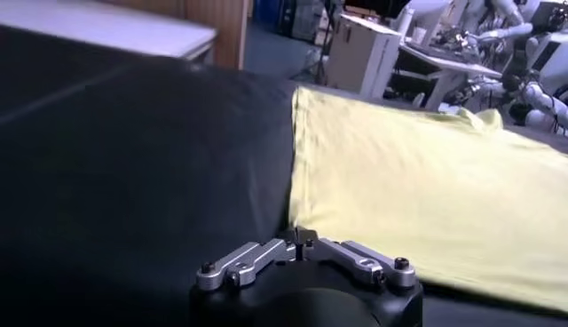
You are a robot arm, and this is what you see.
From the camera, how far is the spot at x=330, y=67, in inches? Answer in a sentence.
Along the camera's viewing axis, the spot at x=330, y=67 is 71.6 inches out.
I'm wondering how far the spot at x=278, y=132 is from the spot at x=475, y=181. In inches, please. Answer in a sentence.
The direct distance between the spot at x=475, y=181 and the spot at x=278, y=132 works out to 11.8 inches.
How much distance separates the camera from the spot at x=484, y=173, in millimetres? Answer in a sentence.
From the viewpoint of this photo, the spot at x=484, y=173 is 450 millimetres away.
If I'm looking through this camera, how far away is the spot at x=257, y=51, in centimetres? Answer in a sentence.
From where the picture was taken, the spot at x=257, y=51 is about 434.5 centimetres away.
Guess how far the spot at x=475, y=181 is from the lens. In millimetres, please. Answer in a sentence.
The spot at x=475, y=181 has a depth from the camera of 423 millimetres.
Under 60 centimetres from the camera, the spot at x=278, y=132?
yes
